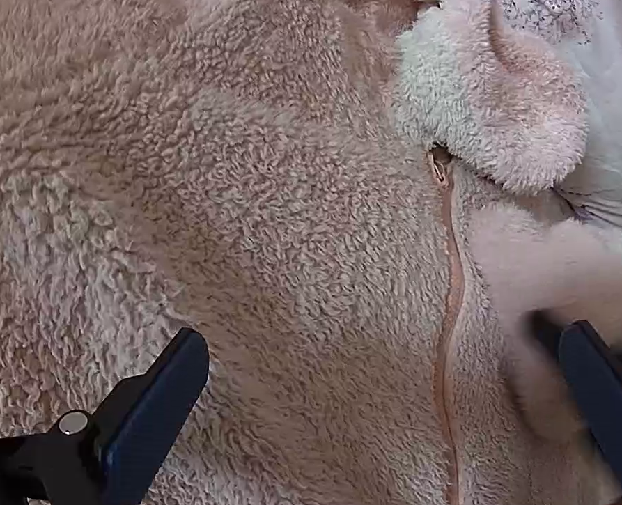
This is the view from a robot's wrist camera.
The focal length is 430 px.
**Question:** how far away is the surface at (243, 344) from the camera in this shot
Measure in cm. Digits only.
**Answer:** 14.7

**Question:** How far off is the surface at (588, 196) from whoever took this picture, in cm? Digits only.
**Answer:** 47.3

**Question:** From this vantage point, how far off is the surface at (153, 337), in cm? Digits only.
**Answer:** 12.2

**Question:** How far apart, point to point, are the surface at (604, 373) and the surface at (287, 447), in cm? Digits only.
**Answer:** 10.5

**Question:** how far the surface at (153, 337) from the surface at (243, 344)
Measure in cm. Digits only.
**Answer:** 3.5

